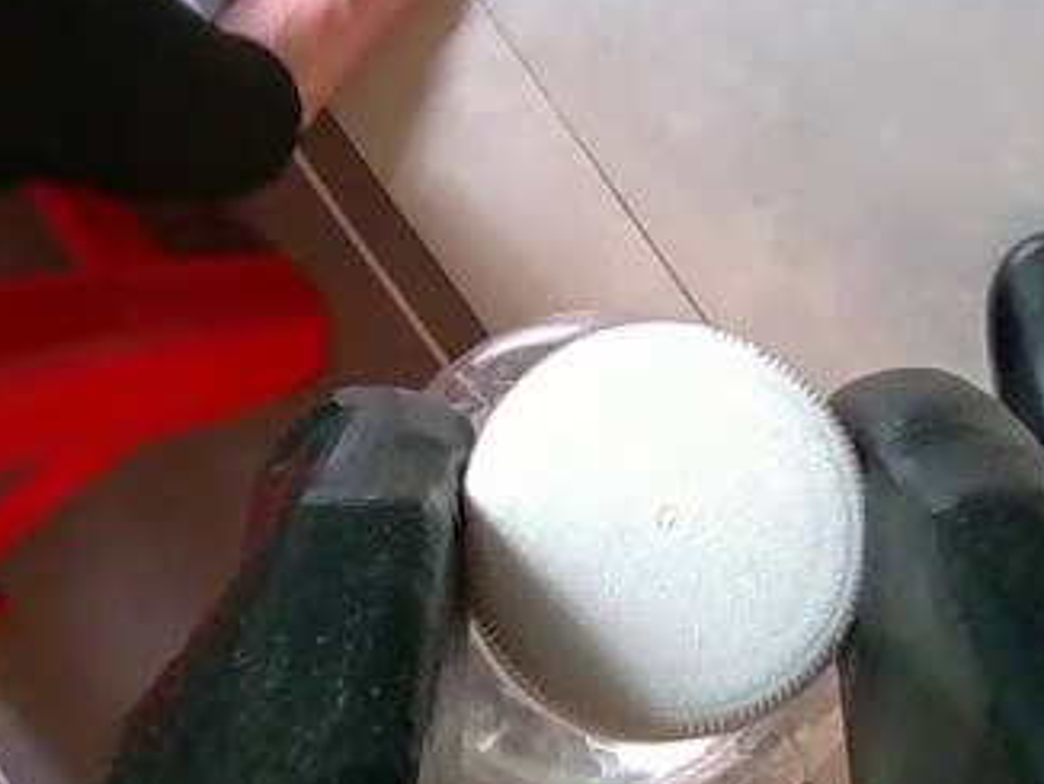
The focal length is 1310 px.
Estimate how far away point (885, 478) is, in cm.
8.2
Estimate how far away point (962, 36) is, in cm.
60.2
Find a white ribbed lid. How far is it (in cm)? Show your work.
Pixel: (664, 488)
Edges: (657, 324), (670, 733)
Apparent span = sqrt((670 - 657)^2 + (733 - 324)^2) = 409 px
True span: about 2.7 cm
Distance = focal length * true span / apparent span = 1310 * 2.7 / 409 = 8.6 cm
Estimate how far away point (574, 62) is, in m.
0.653
